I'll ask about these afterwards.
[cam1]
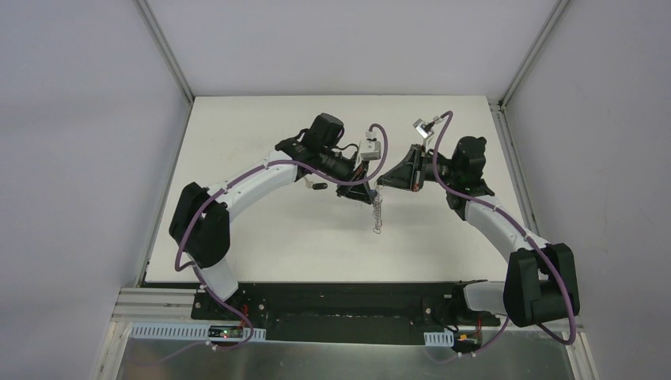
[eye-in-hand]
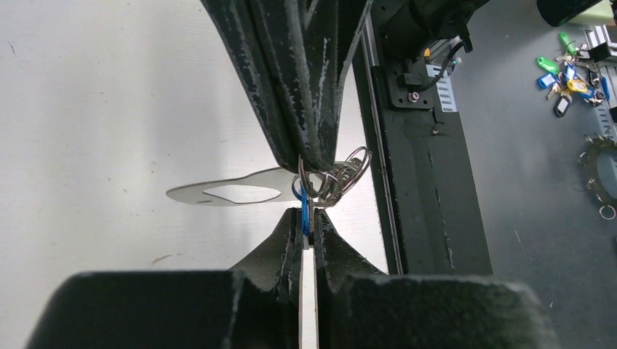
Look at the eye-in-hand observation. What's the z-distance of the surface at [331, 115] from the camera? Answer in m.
0.093
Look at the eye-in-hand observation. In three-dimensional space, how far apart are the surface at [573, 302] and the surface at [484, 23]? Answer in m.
0.450
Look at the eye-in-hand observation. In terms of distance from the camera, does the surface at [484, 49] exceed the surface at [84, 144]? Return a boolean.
True
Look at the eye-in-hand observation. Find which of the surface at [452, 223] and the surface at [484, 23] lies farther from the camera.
surface at [484, 23]
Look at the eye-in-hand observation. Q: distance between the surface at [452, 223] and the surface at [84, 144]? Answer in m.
0.414
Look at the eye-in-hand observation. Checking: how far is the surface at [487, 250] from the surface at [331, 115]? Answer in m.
0.409
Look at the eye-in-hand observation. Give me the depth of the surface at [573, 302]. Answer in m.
0.447
